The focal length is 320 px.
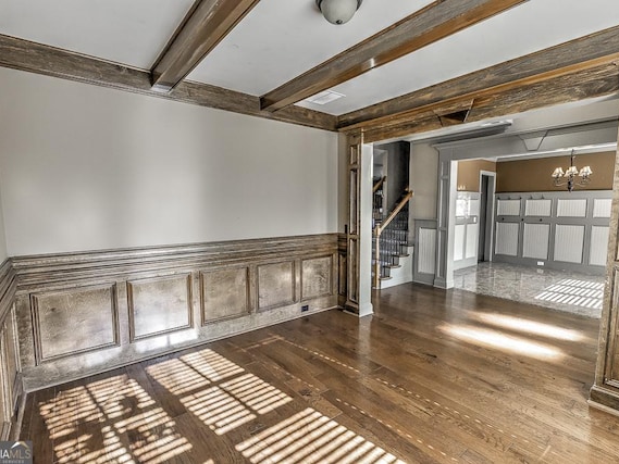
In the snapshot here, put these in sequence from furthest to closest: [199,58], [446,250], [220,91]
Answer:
1. [446,250]
2. [220,91]
3. [199,58]

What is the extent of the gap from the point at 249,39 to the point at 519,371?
11.7 ft

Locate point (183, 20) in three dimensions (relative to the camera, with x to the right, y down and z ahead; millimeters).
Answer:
(-836, -1406, 2125)

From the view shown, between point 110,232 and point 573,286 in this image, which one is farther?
point 573,286

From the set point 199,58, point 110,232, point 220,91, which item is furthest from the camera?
point 220,91

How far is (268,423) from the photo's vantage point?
220cm

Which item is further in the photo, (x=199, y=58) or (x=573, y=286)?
(x=573, y=286)

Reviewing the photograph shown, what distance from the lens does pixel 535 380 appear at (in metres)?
2.70

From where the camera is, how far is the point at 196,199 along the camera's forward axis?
3.33 meters

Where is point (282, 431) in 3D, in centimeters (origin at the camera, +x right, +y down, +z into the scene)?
(-18, 132, 212)

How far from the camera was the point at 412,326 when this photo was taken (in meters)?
3.91

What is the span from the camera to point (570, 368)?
2.89 metres

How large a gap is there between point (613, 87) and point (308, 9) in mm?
2259

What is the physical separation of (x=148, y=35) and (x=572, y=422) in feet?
13.2

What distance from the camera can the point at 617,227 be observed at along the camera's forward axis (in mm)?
2219

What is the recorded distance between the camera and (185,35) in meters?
2.18

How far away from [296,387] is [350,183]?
266 centimetres

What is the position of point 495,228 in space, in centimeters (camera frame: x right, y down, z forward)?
(482, -9, 826)

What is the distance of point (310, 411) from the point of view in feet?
7.61

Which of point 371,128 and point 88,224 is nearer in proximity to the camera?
point 88,224

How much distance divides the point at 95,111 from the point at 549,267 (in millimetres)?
8871

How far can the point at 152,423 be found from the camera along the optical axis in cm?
221

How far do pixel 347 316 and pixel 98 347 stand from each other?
2772 mm
